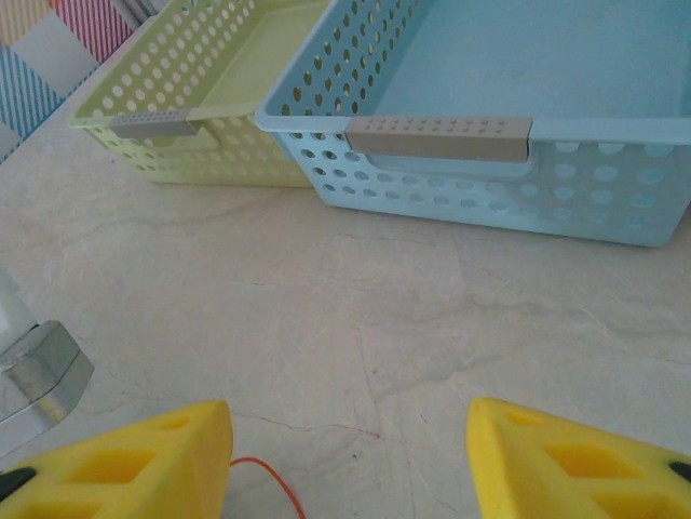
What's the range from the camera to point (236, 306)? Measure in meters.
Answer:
0.275
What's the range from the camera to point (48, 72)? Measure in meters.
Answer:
0.635
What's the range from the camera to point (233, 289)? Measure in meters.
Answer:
0.285
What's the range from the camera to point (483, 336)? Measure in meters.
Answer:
0.208
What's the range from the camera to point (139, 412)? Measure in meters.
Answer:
0.257
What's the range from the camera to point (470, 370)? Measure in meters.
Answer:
0.201
